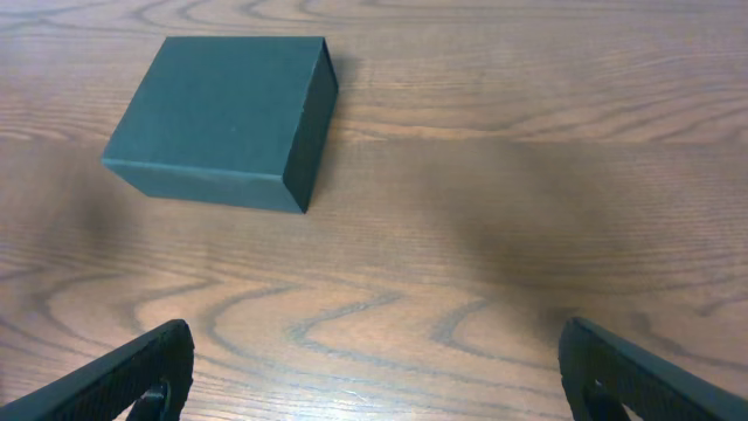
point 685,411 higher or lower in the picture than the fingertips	lower
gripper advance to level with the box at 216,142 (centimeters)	29
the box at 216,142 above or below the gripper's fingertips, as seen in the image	above
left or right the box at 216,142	left
